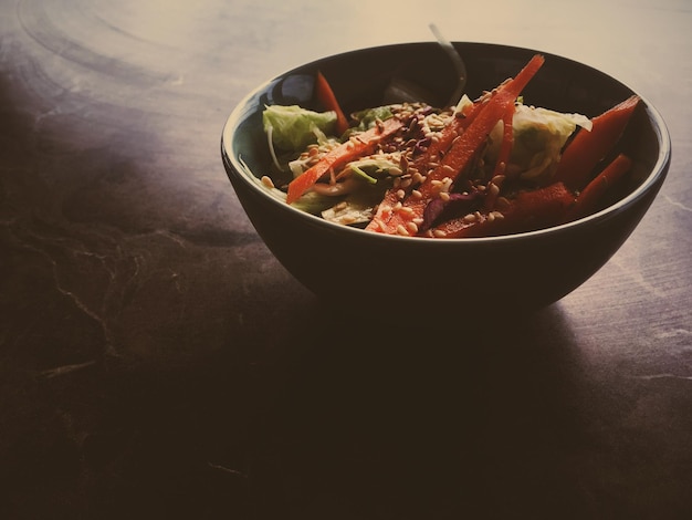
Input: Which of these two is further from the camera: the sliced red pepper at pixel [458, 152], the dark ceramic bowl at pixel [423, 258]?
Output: sliced red pepper
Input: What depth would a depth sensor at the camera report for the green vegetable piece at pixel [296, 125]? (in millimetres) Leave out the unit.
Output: 417
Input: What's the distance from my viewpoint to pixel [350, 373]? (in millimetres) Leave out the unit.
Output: 370
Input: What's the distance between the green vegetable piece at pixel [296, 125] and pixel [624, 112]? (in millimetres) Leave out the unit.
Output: 131
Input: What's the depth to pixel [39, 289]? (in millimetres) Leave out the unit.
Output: 419
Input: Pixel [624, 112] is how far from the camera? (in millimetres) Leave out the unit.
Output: 379
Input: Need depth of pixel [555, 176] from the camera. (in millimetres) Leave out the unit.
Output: 386
